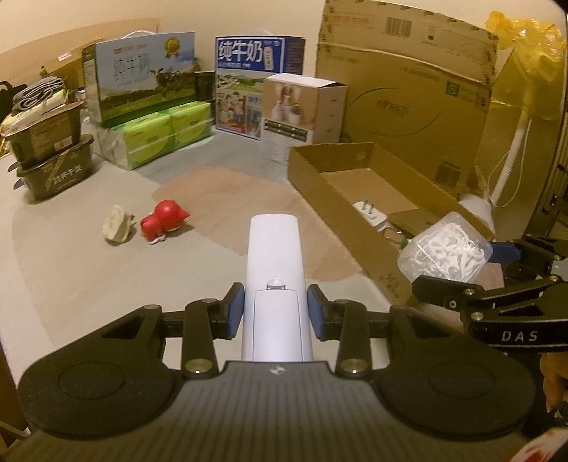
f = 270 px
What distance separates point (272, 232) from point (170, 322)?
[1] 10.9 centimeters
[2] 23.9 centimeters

[1] 10.9 centimeters

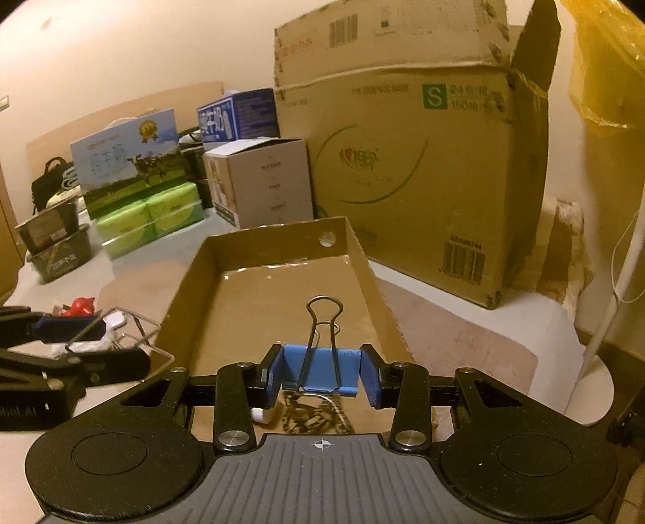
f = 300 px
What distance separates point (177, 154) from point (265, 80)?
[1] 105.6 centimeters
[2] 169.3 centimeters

[1] 105.6 centimeters

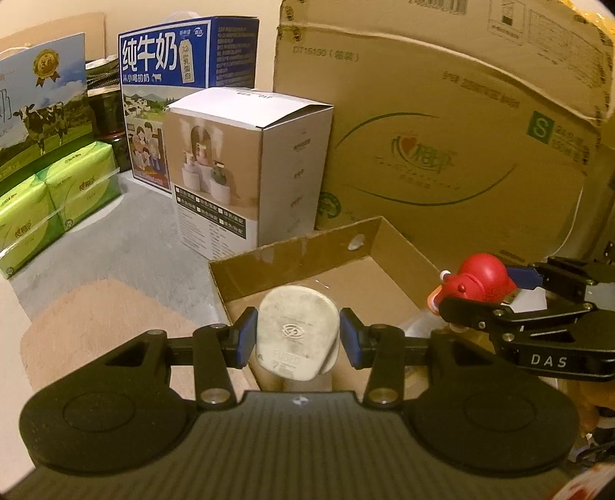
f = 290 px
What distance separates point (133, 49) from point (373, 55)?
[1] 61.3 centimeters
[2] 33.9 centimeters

[2] 33.9 centimeters

